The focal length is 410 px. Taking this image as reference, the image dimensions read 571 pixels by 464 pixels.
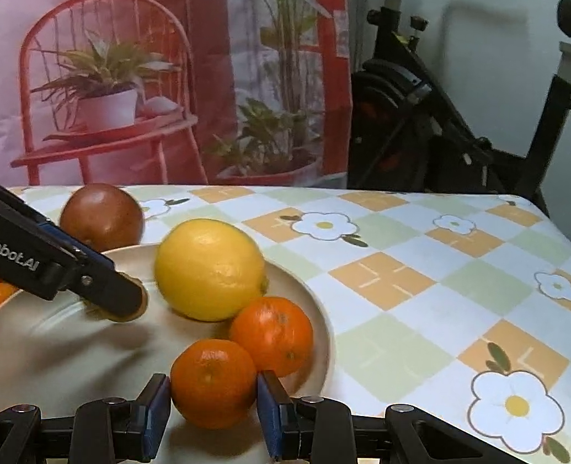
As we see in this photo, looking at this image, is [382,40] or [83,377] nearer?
[83,377]

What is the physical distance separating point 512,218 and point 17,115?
0.905 m

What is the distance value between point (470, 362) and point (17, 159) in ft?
3.010

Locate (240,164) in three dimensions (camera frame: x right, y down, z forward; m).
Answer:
(-0.119, -0.183, 1.109)

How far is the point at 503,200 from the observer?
1.427 feet

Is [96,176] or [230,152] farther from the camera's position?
[230,152]

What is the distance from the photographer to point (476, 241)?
0.328 meters

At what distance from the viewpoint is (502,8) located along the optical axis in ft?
3.353

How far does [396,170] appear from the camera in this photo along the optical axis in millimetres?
1270

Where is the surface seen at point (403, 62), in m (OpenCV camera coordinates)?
(0.366, -0.510, 1.129)

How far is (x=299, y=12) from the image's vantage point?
1.029 meters

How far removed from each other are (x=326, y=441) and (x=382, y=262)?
0.227 meters

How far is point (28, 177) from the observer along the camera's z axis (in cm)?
79.6

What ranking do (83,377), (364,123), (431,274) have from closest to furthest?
(83,377), (431,274), (364,123)

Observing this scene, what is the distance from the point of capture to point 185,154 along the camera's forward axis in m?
1.004

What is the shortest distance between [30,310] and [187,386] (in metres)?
0.146

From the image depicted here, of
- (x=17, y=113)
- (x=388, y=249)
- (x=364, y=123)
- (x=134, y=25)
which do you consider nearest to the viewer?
(x=388, y=249)

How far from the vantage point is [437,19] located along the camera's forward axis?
4.086 ft

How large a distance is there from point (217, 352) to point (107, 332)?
0.112 metres

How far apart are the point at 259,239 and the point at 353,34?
1.123 metres

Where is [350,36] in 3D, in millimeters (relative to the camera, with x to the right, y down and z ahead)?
(222, -613, 1183)

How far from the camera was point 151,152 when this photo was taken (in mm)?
952
